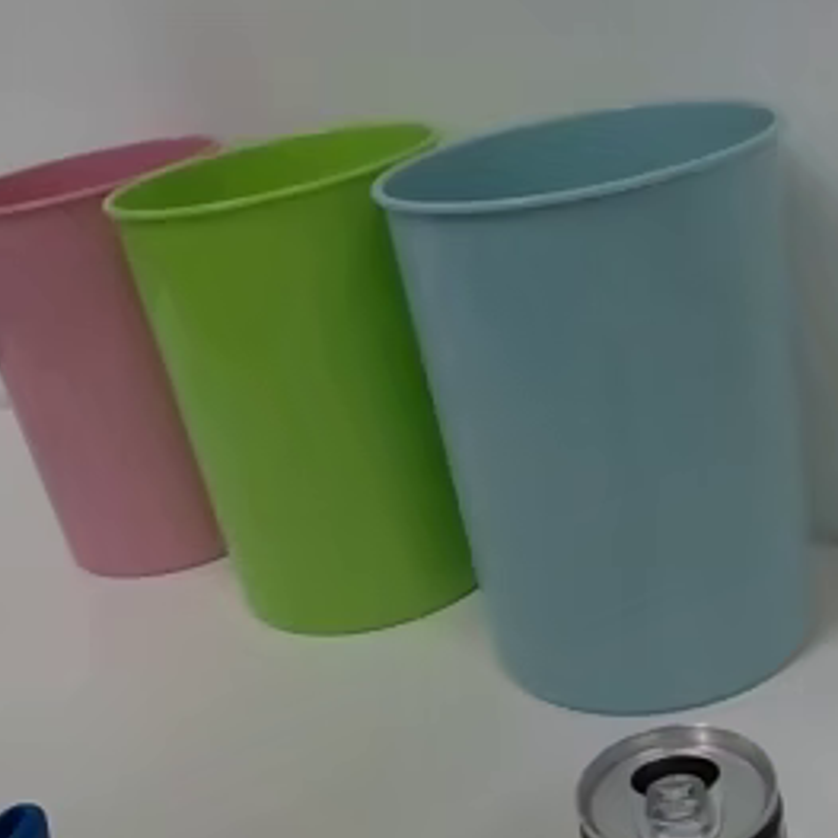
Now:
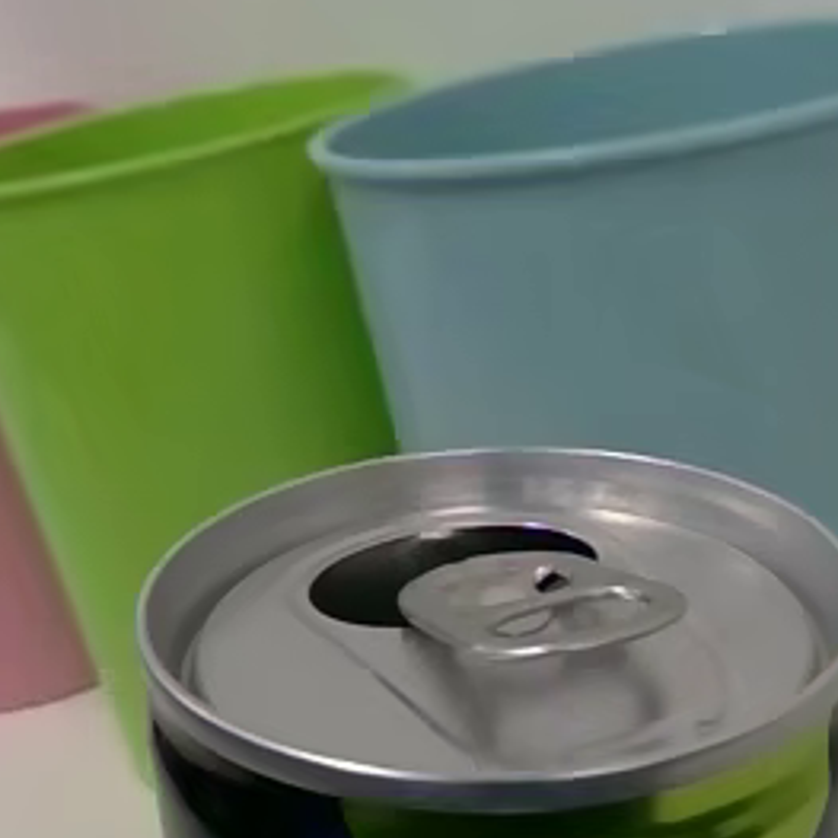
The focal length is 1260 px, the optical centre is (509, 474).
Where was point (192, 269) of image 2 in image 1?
[298, 263]
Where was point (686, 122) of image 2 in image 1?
[620, 166]
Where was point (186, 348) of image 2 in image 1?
[293, 314]
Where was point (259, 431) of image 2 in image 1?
[339, 368]
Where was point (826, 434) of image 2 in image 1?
[665, 362]
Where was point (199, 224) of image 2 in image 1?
[302, 236]
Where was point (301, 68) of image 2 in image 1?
[368, 118]
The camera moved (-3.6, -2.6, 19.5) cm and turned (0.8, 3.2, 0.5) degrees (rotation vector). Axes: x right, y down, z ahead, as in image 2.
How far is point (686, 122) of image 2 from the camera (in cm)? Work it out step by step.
In image 1: (620, 166)
Lens distortion: small
With the camera's turn undone = (620, 166) rotated by (-0.8, -3.2, -0.5) degrees = (547, 185)
Disparity in x = 547 - 686 = -139 px
Pixels from centre = 547 - 509 = 38 px
Depth = (focal length * move right - pixels from centre * move ahead) / disparity = (1260 * (-3.6) - 38 * 19.5) / (-139) = (-4536 - 741) / (-139) = -5277 / (-139) = 38.0 cm
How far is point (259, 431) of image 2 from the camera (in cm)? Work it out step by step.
In image 1: (339, 368)
Lens distortion: small
With the camera's turn undone = (339, 368) rotated by (-0.8, -3.2, -0.5) degrees = (266, 387)
Disparity in y = 387 - 431 = -44 px
Pixels from centre = 387 - 474 = -87 px
Depth = (focal length * move down - pixels from centre * move ahead) / disparity = (1260 * (-2.6) - (-87) * 19.5) / (-44) = (-3276 - (-1696.5)) / (-44) = -1579.5 / (-44) = 35.9 cm
